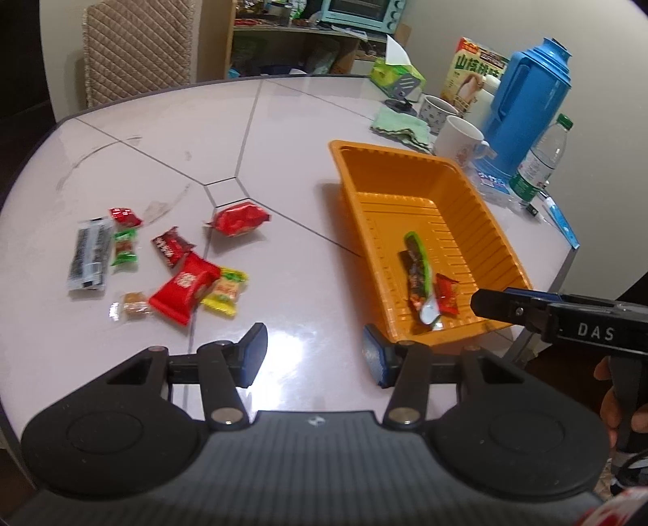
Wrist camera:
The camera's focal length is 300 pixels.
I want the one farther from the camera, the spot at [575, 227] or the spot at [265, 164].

The spot at [575, 227].

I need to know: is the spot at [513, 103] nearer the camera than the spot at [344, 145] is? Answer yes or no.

No.

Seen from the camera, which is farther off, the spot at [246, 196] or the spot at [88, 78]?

The spot at [88, 78].

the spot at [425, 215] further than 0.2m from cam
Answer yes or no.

Yes.

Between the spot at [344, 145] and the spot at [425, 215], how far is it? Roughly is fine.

0.16m.

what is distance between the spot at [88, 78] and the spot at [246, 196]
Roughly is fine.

1.01m.

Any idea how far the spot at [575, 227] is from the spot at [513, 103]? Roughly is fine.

0.74m.

